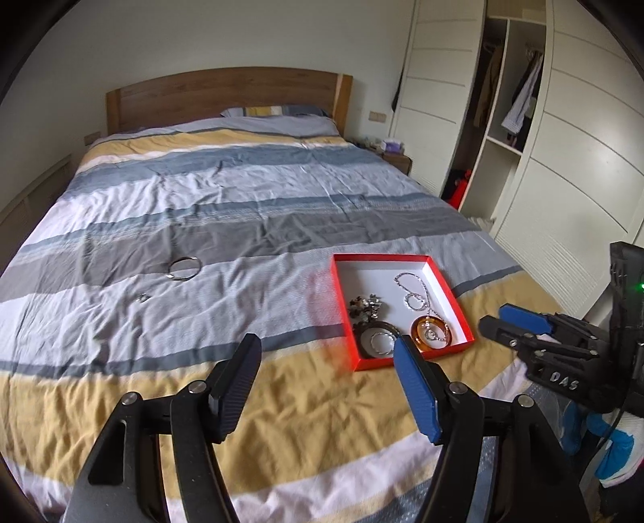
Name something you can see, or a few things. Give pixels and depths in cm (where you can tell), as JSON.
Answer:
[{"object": "silver bangle", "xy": [184, 269]}, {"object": "striped bedspread", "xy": [282, 209], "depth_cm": 62.8}]

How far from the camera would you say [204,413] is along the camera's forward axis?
68mm

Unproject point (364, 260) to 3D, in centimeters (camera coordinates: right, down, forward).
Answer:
(7.0, -2.5, 45.9)

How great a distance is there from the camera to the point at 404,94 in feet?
5.404

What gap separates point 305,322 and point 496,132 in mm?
1649

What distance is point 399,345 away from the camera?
0.390ft

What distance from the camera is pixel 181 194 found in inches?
24.88

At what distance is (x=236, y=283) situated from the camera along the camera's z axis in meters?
0.403

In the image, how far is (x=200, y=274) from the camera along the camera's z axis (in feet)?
1.338

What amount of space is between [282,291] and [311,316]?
70mm

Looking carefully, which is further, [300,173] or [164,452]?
[300,173]

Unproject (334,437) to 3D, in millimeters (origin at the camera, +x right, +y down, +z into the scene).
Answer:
(8, 190, 243)

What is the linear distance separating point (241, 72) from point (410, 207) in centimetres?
151.3

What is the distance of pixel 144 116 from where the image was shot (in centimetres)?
110.2

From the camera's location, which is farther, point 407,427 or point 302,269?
point 302,269

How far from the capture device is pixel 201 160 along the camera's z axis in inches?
34.86

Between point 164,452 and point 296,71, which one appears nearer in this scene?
point 164,452

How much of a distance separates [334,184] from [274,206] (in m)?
0.268
